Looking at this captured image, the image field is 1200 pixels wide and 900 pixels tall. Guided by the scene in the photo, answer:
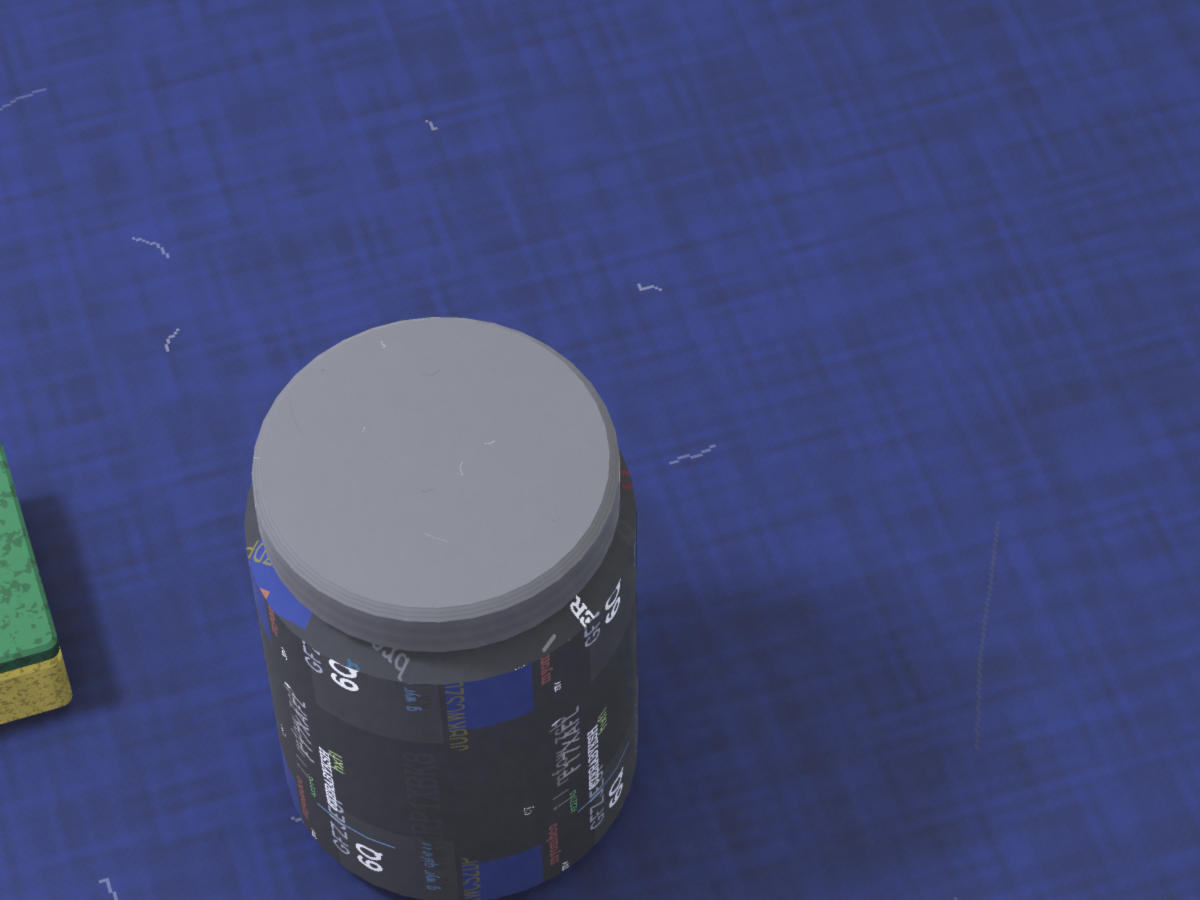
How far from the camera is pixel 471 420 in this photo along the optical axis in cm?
69.9

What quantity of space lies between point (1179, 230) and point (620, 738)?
0.712 ft

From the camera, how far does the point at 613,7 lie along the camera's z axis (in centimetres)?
91.6

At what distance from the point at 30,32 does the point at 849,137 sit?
0.213 metres

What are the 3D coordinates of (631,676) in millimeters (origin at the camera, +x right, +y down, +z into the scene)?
(7, 48, 745)

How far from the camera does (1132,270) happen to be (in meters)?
0.867

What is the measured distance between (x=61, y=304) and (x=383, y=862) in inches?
7.27

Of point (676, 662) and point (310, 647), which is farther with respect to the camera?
point (676, 662)

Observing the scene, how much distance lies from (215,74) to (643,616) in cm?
19.6

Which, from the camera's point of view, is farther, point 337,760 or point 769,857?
point 769,857

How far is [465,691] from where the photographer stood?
0.692 metres

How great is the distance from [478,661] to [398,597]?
23 millimetres

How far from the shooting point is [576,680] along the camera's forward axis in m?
0.709

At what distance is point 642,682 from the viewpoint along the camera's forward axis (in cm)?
80.3

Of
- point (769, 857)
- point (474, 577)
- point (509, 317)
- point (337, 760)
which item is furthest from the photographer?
point (509, 317)

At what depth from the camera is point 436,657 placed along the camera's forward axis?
688 millimetres

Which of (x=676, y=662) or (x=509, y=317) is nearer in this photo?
(x=676, y=662)

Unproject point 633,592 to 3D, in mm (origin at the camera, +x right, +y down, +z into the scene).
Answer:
(7, 29, 722)

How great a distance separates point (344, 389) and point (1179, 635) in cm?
21.7

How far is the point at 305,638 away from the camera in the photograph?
0.694 m

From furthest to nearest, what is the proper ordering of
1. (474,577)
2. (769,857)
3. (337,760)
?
(769,857), (337,760), (474,577)

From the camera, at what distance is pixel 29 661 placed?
779mm

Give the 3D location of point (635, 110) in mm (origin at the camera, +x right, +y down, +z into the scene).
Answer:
(9, -86, 897)
